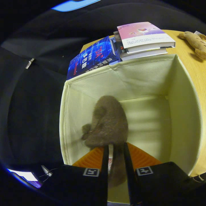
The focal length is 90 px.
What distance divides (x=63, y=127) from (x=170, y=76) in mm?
214

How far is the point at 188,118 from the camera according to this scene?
8.6 centimetres

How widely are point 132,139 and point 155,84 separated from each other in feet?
0.608

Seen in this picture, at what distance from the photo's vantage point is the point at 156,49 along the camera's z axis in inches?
8.05

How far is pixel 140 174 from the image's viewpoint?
0.048 meters

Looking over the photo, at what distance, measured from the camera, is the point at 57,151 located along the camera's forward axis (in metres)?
0.669

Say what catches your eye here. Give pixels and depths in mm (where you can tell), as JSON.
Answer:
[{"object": "open cream fabric storage box", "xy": [182, 114], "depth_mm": 110}, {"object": "tan plush toy", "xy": [198, 45]}, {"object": "brown fuzzy shoe", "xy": [107, 123]}, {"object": "blue book", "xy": [92, 57], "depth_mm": 327}]

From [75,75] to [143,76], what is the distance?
31.3cm

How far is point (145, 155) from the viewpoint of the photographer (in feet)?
0.272

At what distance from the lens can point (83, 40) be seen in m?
0.569

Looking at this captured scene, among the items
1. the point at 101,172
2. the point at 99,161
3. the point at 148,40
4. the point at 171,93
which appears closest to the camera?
the point at 101,172

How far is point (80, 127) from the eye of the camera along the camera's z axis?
0.184m

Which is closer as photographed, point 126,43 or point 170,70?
point 170,70

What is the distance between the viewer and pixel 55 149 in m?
0.662

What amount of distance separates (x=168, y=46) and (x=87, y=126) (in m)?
0.340

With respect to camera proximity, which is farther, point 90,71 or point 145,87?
point 145,87

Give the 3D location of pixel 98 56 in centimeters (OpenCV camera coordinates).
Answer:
(-2.1, -19.2, 30.1)

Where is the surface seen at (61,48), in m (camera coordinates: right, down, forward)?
(-0.381, -0.528, 0.619)
